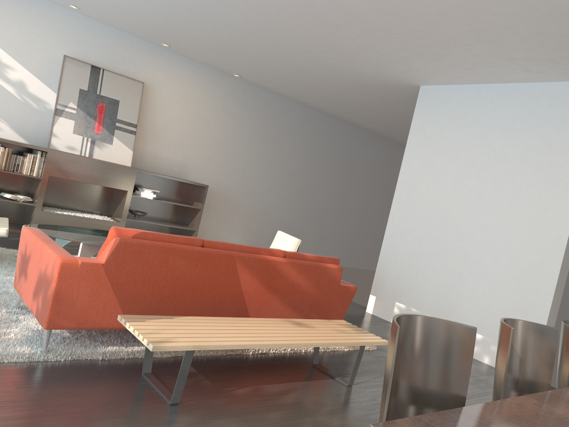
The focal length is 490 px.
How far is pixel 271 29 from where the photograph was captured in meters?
5.80

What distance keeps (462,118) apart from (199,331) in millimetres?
4525

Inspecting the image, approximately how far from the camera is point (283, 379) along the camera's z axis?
352 cm

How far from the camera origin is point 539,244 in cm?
517

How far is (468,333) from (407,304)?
461 cm

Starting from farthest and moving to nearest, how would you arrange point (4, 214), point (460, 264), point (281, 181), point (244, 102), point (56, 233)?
1. point (281, 181)
2. point (244, 102)
3. point (4, 214)
4. point (460, 264)
5. point (56, 233)

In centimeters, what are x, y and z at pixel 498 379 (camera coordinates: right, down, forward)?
(88, 70, 203)

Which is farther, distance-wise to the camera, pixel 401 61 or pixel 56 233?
pixel 401 61

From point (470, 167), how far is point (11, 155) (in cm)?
576

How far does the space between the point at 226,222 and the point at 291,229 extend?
5.31ft

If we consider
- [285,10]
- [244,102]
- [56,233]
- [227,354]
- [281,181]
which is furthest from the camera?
[281,181]

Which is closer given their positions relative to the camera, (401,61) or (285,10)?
(285,10)

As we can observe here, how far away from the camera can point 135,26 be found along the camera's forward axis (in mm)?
7046

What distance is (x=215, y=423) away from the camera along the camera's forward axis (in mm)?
2639

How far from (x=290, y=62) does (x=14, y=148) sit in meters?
3.98

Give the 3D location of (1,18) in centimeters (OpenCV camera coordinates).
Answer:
(-373, -251, 649)

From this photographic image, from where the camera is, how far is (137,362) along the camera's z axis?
10.5 ft

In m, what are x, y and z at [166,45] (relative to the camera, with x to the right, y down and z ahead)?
(-1.84, -2.55, 7.68)

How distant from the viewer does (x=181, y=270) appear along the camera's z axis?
10.8ft

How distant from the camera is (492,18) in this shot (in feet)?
13.7

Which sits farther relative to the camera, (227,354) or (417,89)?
(417,89)

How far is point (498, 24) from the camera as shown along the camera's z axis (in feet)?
14.0

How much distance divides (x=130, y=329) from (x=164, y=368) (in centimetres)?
56
